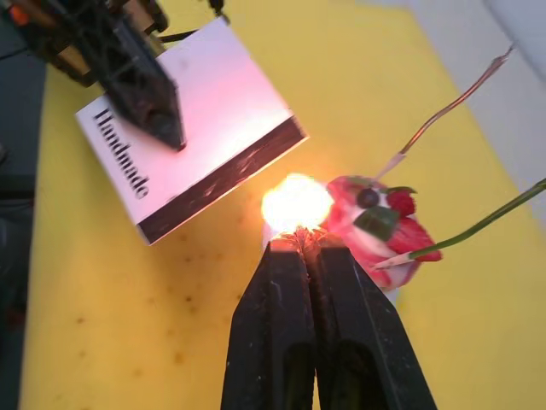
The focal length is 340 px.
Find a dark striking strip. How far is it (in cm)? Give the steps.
Position in the image: (245, 164)
Opposite edges: (144, 234), (298, 127)
Size in the image = sqrt((298 - 144)^2 + (234 - 127)^2) = 188 px
Real size ≈ 7.7 cm
Depth = focal length * real size / size in the image = 340 * 7.7 / 188 = 13.9 cm
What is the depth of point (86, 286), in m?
0.212
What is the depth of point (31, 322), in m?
0.194
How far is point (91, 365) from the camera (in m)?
0.195
